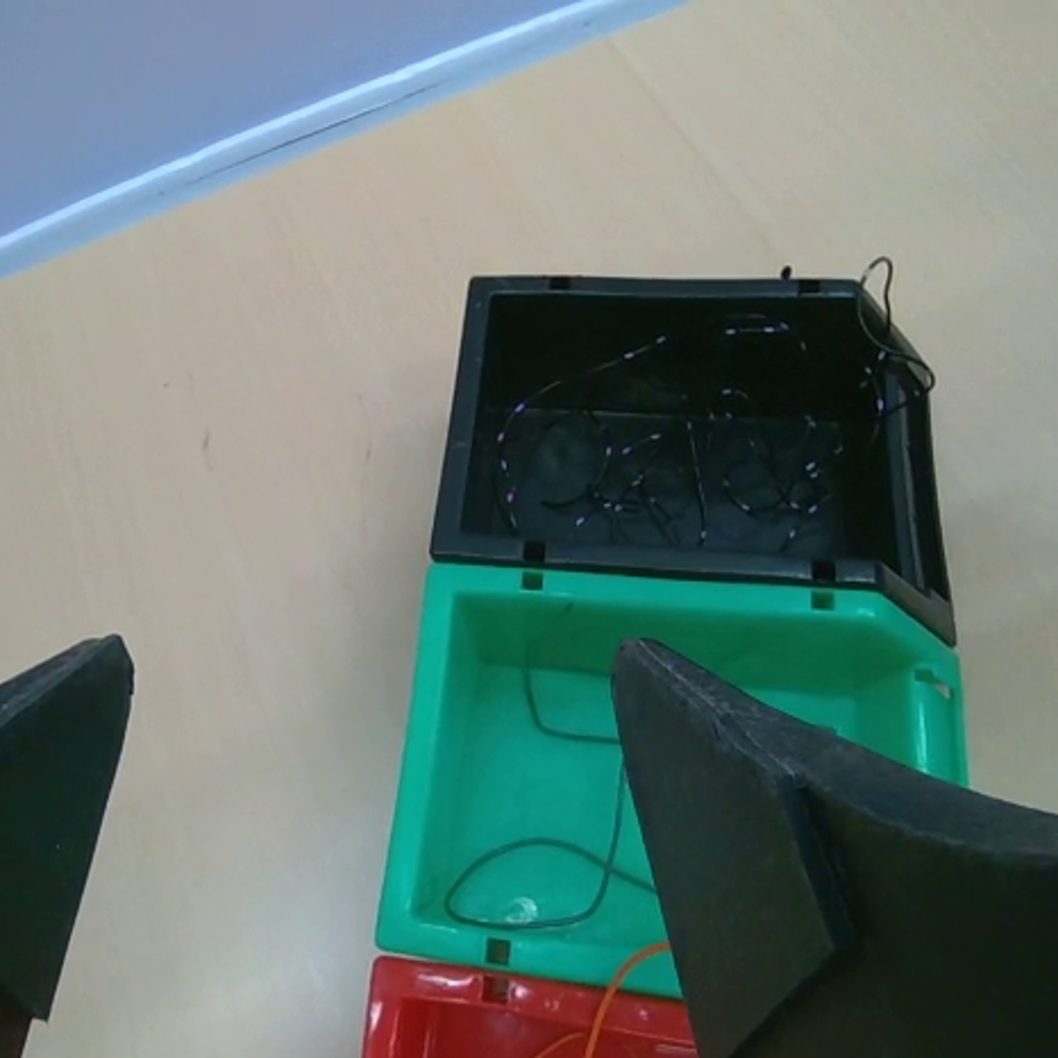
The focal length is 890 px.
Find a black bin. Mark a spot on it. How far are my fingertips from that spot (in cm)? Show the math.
Where the fingertips would meet: at (368, 654), depth ≈ 14.9 cm
Black bin: at (682, 430), depth ≈ 38.5 cm
Forward = object depth - fingertip depth = 38.5 - 14.9 = 23.6 cm
Right of the fingertips ≈ 12.7 cm
Down from the fingertips ≈ -7.2 cm
Distance = sqrt(forward^2 + right^2 + down^2) = sqrt(23.6^2 + 12.7^2 + (-7.2)^2) = 27.8 cm
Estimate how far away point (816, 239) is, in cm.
41.7
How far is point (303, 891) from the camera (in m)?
0.33
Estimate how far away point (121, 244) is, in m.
0.48
